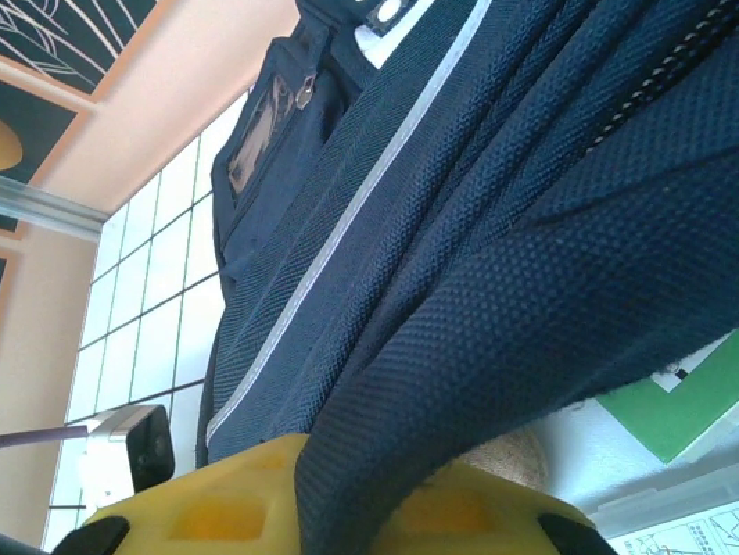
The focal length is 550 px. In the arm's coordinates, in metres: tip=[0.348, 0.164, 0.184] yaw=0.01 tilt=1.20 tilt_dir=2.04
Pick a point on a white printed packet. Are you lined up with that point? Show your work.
White printed packet: at (695, 529)
Going straight down, the gripper lands at: (654, 502)
Error right in the picture ≈ 0.010 m
Error up in the picture ≈ -0.007 m
Picture right, in the arm's axes = (cos(yaw), sin(yaw)) = (cos(0.01), sin(0.01)) = (1.000, 0.010)
Picture up, in the arm's axes = (-sin(yaw), cos(yaw)) = (-0.010, 1.000)
Move = error right × picture right + error up × picture up = 0.010 × (1.000, 0.010) + (-0.007) × (-0.010, 1.000) = (0.010, -0.007) m
Goal = tip + move = (0.348, 0.164) + (0.010, -0.007) = (0.358, 0.157) m
Distance to move = √(0.010² + (-0.007)²) = 0.012 m
Lined up (within 0.02 m)? 0.012 < 0.02, so yes
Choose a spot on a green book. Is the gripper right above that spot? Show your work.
Green book: at (695, 410)
Going straight down, the gripper lands at: (654, 502)
Error right in the picture ≈ 0.020 m
Error up in the picture ≈ 0.024 m
Picture right, in the arm's axes = (cos(yaw), sin(yaw)) = (cos(0.01), sin(0.01)) = (1.000, 0.010)
Picture up, in the arm's axes = (-sin(yaw), cos(yaw)) = (-0.010, 1.000)
Move = error right × picture right + error up × picture up = 0.020 × (1.000, 0.010) + 0.024 × (-0.010, 1.000) = (0.020, 0.024) m
Goal = tip + move = (0.348, 0.164) + (0.020, 0.024) = (0.368, 0.188) m
Distance to move = √(0.020² + 0.024²) = 0.031 m
Lined up (within 0.02 m)? 0.031 ≥ 0.02, so no
